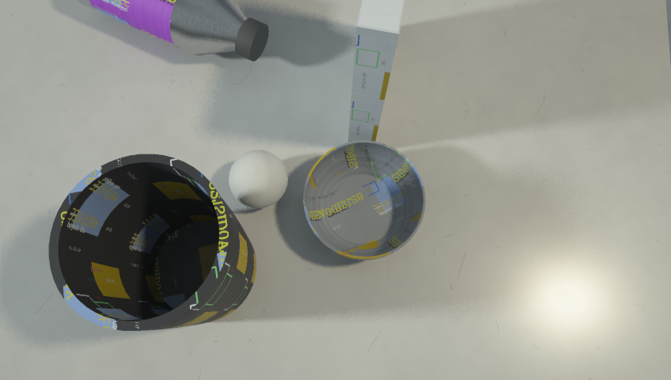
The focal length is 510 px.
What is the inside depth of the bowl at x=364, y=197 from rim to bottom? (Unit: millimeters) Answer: about 32 mm
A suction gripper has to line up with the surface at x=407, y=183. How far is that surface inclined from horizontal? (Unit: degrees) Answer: about 63 deg
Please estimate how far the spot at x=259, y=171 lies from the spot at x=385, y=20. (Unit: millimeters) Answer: about 151 mm
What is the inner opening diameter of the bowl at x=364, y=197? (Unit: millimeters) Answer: about 82 mm
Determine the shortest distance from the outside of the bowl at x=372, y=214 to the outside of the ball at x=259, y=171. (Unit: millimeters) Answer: about 15 mm
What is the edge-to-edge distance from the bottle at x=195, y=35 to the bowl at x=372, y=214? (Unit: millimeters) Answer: about 99 mm
